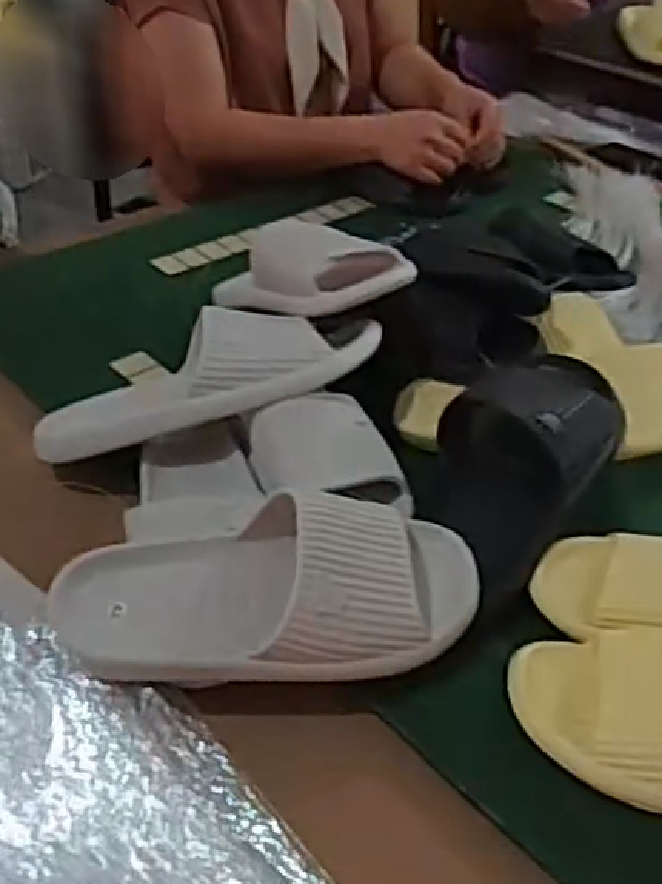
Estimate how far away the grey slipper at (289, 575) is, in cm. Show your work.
Edge pixels: (48, 591), (479, 583)
Real span across the view ≈ 27.2 cm
Span in the image = √((479 − 48)² + (591 − 583)²) = 431 px
Focal length ≈ 950 px
Distance = focal length × real span / span in the image = 950 × 27.2 / 431 = 60.0 cm
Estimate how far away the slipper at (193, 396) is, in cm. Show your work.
Edge pixels: (34, 430), (381, 329)
Real span across the view ≈ 29.0 cm
Span in the image = √((381 − 34)² + (430 − 329)²) = 361 px
Distance = focal length × real span / span in the image = 950 × 29.0 / 361 = 76.3 cm
